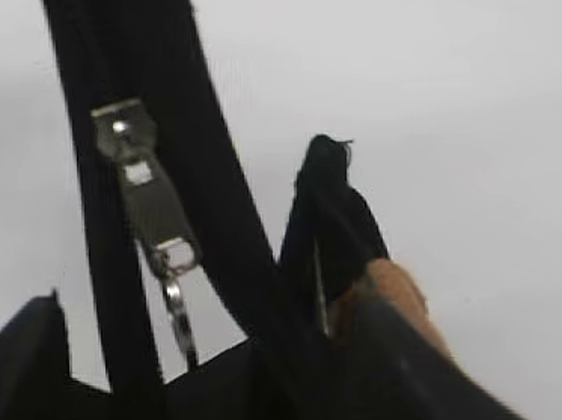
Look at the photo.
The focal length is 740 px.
Prompt: What is the distance between the camera and the point at (131, 210)?
[a] 5.2 inches [b] 2.6 inches [c] 10.3 inches
Response: a

Prompt: the zipper at (94, 62) vs the point at (238, 121), which is further away
[a] the point at (238, 121) [b] the zipper at (94, 62)
Response: a

Prompt: Of the two, the point at (282, 47) and the point at (70, 2), which one is farther back?
[a] the point at (70, 2) [b] the point at (282, 47)
Response: b

Prompt: Guess how far the point at (32, 21) is from the lens.
[a] 35.8 inches [b] 18.5 inches
Response: b

Prompt: Give the depth of the point at (508, 131) relative to the camera.
[a] 8.4 inches [b] 17.5 inches
Response: b

Prompt: What depth does the camera see the point at (122, 121) at?
[a] 3.5 inches [b] 4.9 inches
Response: b

